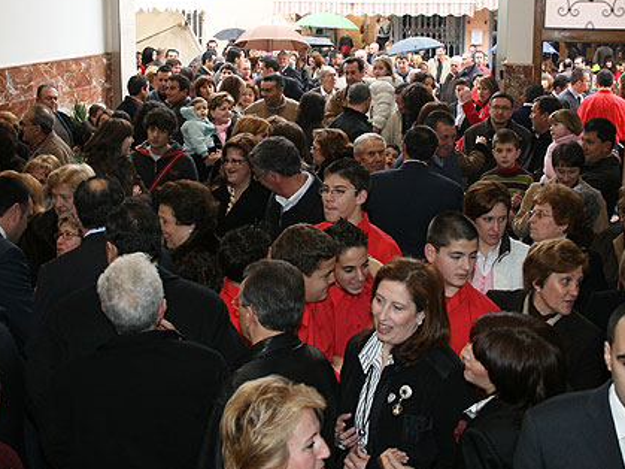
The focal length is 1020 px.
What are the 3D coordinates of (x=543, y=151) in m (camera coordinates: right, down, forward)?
(2.09, -0.75, 9.24)

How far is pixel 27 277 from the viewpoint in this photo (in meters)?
5.33

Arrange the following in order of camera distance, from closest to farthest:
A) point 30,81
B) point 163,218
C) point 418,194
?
1. point 163,218
2. point 418,194
3. point 30,81

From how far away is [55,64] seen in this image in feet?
45.6

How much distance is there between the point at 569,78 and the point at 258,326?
1018cm

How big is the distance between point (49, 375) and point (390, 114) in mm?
7466

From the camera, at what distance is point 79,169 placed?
20.3 feet

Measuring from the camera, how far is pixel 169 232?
546 cm

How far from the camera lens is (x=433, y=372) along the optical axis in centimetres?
376

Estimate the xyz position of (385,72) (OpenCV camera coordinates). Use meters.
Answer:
(0.94, -2.09, 13.13)

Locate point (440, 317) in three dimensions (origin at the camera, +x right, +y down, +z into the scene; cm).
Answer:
(49, 31, 390)

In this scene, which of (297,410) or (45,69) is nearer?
(297,410)

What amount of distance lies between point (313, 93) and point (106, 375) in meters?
6.87

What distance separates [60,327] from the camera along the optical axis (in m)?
4.16

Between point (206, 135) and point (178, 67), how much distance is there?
3.24 metres

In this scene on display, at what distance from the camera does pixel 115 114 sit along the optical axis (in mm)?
9189

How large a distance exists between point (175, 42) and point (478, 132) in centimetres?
1514

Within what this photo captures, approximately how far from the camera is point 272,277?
3.85m

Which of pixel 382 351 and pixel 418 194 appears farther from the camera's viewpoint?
pixel 418 194

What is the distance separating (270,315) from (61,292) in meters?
1.46

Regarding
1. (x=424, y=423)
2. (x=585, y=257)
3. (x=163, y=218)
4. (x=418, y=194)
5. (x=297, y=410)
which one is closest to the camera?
(x=297, y=410)

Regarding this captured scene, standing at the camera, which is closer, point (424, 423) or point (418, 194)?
point (424, 423)

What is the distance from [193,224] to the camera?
5418mm
